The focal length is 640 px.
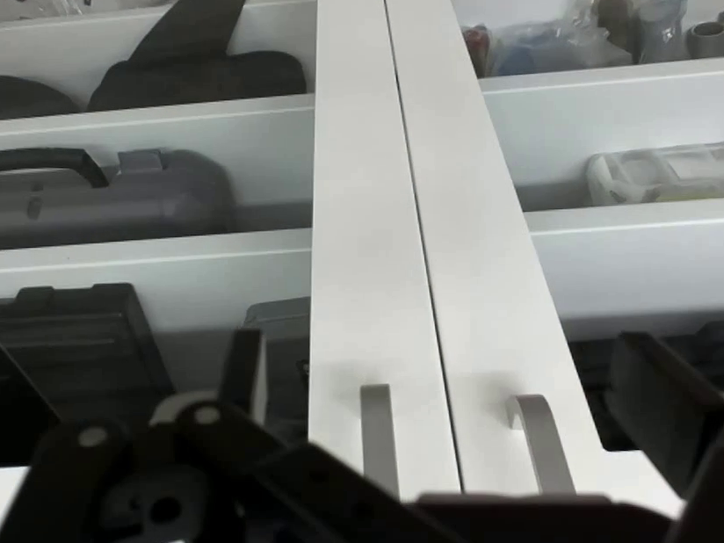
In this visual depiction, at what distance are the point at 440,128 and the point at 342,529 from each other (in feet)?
1.411

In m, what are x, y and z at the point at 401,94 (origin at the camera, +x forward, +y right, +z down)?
(0.521, 0.030, -0.141)

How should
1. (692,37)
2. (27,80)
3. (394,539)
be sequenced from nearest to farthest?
(394,539), (27,80), (692,37)

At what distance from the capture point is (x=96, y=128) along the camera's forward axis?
2.066 ft

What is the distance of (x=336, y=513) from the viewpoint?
8.3 centimetres

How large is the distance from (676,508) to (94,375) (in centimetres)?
41.0

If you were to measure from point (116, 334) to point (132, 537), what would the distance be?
0.394m

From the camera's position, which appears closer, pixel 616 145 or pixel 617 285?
pixel 617 285

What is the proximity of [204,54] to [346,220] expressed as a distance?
1.655ft

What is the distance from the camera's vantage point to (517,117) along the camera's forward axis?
0.649 m

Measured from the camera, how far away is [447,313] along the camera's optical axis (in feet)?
1.157

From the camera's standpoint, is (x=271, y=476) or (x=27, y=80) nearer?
(x=271, y=476)

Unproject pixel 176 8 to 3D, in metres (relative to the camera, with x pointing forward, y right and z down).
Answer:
(0.825, -0.240, -0.339)

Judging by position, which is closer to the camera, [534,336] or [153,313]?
[534,336]

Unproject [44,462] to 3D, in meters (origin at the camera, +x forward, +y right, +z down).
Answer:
(0.096, -0.049, 0.030)

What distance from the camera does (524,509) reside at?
0.095 m

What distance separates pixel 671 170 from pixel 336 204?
1.351ft

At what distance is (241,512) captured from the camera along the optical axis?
0.096 metres

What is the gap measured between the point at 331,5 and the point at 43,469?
2.058 feet

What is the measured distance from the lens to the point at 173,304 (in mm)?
513

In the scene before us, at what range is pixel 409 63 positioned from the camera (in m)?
0.556

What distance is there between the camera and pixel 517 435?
0.298m

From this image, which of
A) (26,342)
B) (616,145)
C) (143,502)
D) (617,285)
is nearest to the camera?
(143,502)
